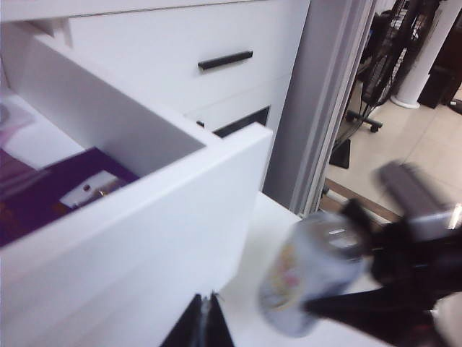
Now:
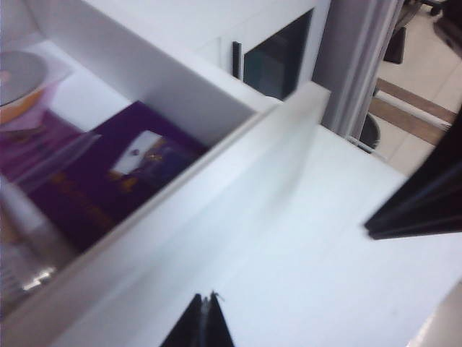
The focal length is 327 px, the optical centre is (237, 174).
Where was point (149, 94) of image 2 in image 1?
[108, 142]
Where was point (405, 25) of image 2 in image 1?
[349, 137]
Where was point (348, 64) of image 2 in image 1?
[299, 157]
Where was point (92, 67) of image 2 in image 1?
[56, 118]
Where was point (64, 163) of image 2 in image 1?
[6, 194]
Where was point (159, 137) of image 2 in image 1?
[113, 178]
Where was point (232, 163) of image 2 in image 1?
[179, 173]
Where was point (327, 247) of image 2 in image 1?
hidden
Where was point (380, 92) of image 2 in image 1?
[330, 191]
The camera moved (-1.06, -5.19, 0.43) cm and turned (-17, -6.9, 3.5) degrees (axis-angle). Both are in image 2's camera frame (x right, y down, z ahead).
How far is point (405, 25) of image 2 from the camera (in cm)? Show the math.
Same point in image 1: (349, 137)
Lens distortion: small
With the camera's turn undone = (349, 137) rotated by (17, 6.9, -3.5) degrees = (402, 18)
Disparity in y = 18 - 25 = -7 px, too small to triangulate
Estimated depth ≈ 232.2 cm
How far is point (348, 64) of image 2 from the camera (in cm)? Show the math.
Same point in image 1: (299, 157)
Lens distortion: small
With the camera's turn undone = (299, 157) rotated by (17, 6.9, -3.5) degrees = (342, 47)
Disparity in y = 47 - 64 = -17 px
Pixels from centre = 47 - 174 = -127 px
Depth = (focal length × move down - pixels from centre × move ahead) / disparity = (327 × (-5.19) - (-127) × 0.43) / (-17) = (-1697.13 - (-54.61)) / (-17) = -1642.52 / (-17) = 96.6 cm
